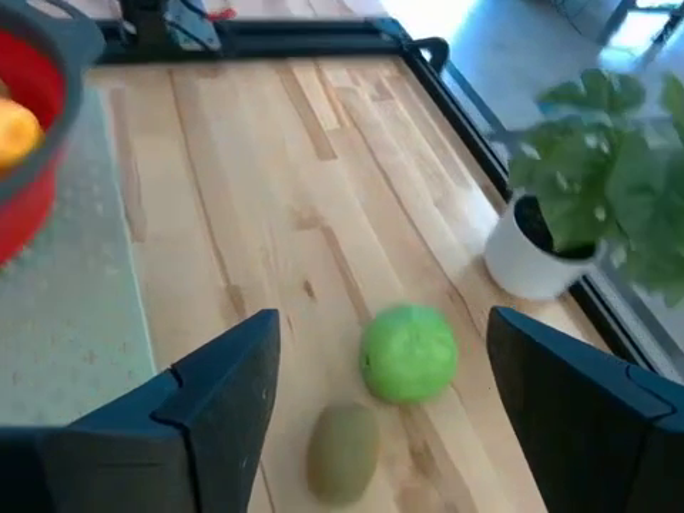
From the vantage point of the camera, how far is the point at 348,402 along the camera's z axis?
384 millimetres

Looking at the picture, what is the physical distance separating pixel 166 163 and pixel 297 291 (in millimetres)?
208

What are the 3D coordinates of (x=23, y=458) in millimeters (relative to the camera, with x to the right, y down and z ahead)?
(-23, 15, 34)

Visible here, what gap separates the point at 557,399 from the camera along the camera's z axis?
0.259 ft

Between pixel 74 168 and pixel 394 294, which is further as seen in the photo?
pixel 394 294

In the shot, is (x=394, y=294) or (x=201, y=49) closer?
(x=394, y=294)

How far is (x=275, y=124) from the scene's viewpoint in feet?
1.874

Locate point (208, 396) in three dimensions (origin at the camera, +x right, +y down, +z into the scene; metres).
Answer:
(-0.019, 0.020, 0.065)

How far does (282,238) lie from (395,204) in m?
0.141

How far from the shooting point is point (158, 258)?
43.0cm

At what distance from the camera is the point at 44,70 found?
256 mm

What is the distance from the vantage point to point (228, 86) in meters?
0.600

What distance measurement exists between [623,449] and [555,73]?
294.7 centimetres

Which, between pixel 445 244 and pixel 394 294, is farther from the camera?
pixel 445 244

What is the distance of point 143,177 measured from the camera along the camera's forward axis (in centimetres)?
48.2

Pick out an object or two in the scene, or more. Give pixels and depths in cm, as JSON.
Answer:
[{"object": "potted plant", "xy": [619, 180], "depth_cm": 29.9}]

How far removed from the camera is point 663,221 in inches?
11.71

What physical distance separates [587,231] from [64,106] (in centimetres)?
32.3
